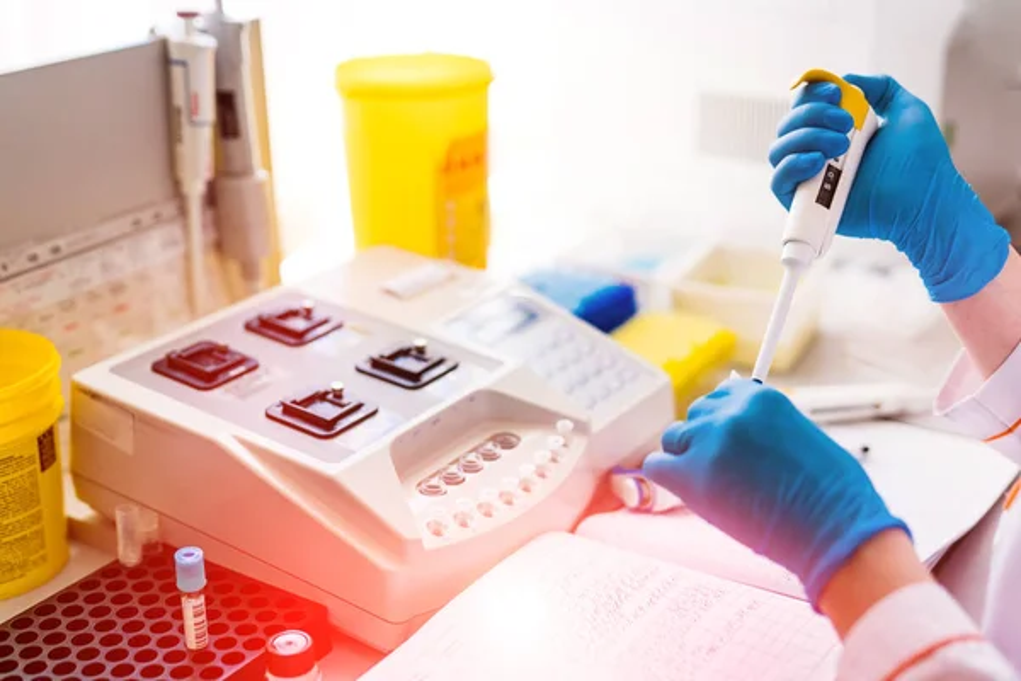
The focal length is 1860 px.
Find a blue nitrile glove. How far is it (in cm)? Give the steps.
Position in the image: (770, 482)
Edges: (674, 424), (909, 533)
Size in the image = sqrt((909 - 674)^2 + (533 - 424)^2) = 259 px
Actual size: about 15.5 cm
Distance = focal length * actual size / size in the image = 1860 * 15.5 / 259 = 111.3 cm
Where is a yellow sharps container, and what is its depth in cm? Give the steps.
Position in the image: (419, 154)
Edges: (402, 55), (436, 256)
Size in the image = sqrt((436 - 402)^2 + (256 - 55)^2) = 204 px
Actual size: about 18.1 cm
Distance = focal length * actual size / size in the image = 1860 * 18.1 / 204 = 165.0 cm
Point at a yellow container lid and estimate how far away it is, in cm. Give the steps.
Position in the image: (410, 75)
Edges: (337, 79), (492, 74)
Size in the image = sqrt((492 - 337)^2 + (79 - 74)^2) = 155 px
Actual size: about 13.6 cm
Distance = focal length * actual size / size in the image = 1860 * 13.6 / 155 = 163.2 cm
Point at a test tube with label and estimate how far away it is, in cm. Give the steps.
Position in the image: (193, 596)
Edges: (188, 547), (198, 649)
Size in the image = sqrt((198 - 188)^2 + (649 - 547)^2) = 102 px
Actual size: about 6.8 cm
Distance = focal length * actual size / size in the image = 1860 * 6.8 / 102 = 124.0 cm
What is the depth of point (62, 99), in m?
1.459
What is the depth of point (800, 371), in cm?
167.1
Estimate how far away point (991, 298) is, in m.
1.319
